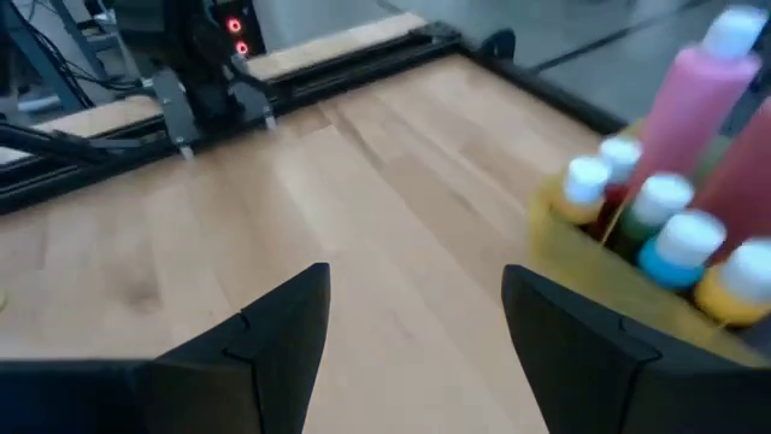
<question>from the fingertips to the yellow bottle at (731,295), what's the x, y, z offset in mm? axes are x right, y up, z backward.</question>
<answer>(185, -27, -109)</answer>
